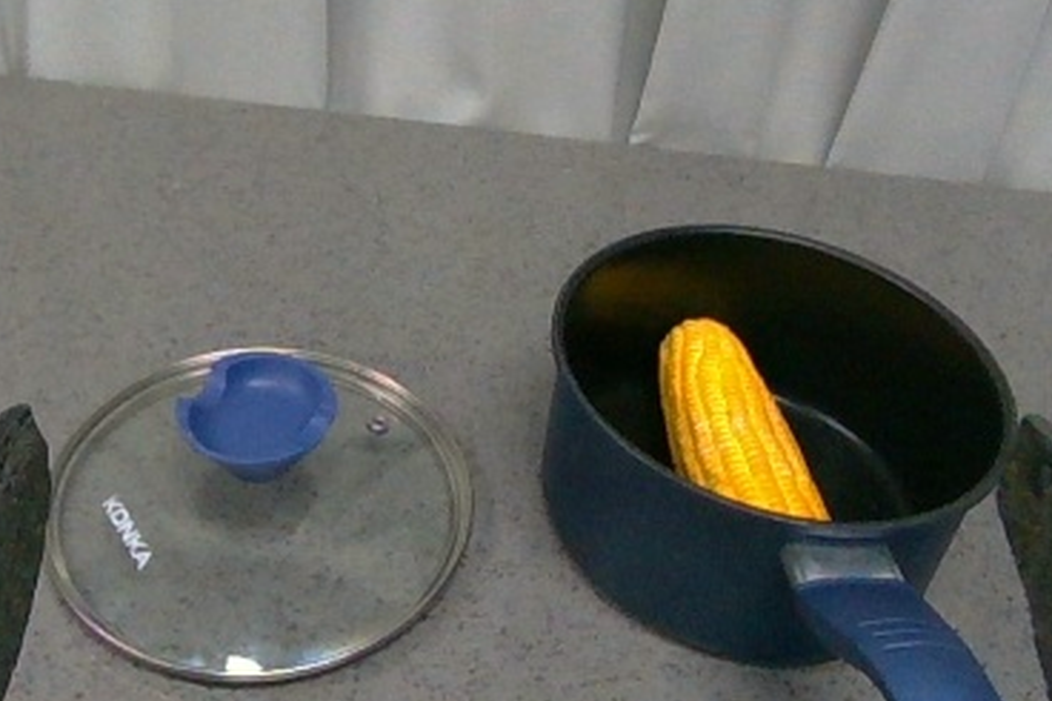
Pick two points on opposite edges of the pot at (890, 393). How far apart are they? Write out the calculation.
Physical size ≈ 12.8 cm
Edge pixels: (779, 665), (1004, 387)
Size in the image = √((1004 - 779)² + (665 - 387)²) = 358 px
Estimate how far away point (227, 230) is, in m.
0.625
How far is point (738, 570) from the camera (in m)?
0.378
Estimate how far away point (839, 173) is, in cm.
71.6
